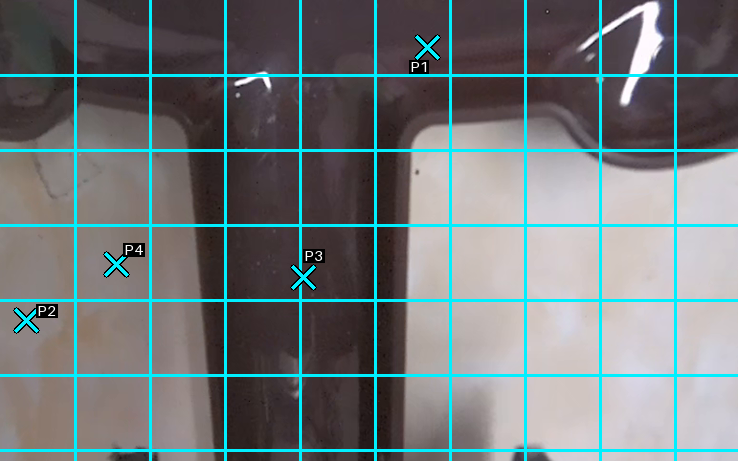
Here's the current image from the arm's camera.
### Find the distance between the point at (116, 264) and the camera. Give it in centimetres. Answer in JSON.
{"answer_cm": 11.4}

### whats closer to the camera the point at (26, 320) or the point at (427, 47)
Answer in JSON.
{"answer": "point at (427, 47)"}

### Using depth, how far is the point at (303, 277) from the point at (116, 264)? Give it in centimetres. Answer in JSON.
{"answer_cm": 3.7}

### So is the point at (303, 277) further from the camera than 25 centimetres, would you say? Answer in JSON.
{"answer": false}

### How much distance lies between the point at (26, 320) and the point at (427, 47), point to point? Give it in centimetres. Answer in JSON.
{"answer_cm": 9.0}

